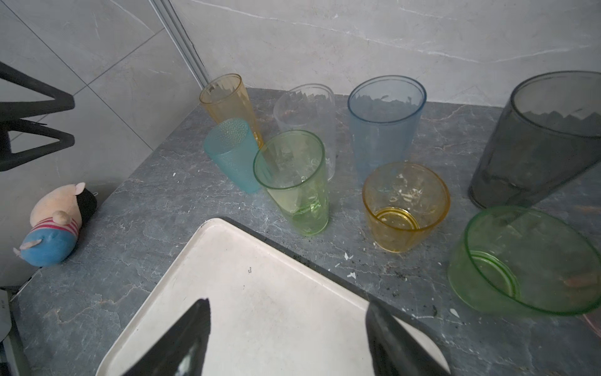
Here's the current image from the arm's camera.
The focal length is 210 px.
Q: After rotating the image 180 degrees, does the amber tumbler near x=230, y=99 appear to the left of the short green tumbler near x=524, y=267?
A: No
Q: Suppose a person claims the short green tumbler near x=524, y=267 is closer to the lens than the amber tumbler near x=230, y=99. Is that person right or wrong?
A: Right
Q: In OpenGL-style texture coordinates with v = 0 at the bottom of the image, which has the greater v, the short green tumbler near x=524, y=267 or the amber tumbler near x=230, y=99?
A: The amber tumbler
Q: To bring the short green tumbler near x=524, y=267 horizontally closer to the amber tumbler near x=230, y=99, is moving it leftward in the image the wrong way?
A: No
